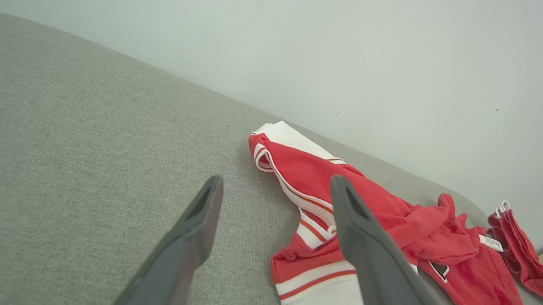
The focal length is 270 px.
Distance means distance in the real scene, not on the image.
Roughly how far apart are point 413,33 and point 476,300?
0.477 m

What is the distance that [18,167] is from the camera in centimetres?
17.6

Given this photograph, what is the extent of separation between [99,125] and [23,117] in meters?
0.053

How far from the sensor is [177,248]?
7.1cm

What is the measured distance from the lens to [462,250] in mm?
298

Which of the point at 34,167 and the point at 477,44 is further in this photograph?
the point at 477,44

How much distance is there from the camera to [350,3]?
0.490 meters

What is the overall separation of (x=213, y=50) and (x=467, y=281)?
531 mm

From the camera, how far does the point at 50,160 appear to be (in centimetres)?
18.9

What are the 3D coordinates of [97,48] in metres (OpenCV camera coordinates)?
(-0.232, -0.139, 0.354)

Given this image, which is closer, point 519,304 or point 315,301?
point 315,301

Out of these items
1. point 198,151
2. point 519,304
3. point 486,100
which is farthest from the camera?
point 486,100

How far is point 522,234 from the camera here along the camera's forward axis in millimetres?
420

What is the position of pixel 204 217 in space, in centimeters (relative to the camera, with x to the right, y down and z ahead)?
(-2.1, 2.0, 8.2)

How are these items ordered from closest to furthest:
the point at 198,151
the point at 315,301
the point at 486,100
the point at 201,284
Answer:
the point at 201,284 < the point at 315,301 < the point at 198,151 < the point at 486,100

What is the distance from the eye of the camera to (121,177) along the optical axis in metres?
0.204

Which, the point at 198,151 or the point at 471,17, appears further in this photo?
the point at 471,17

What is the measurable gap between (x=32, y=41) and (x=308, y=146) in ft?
1.109

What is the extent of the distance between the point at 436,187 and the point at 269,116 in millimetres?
408

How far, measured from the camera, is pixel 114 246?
167 mm

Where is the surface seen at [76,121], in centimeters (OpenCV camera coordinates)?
(-16.7, -2.7, 22.7)

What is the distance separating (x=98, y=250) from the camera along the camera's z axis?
162 millimetres

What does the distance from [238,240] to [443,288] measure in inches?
8.89
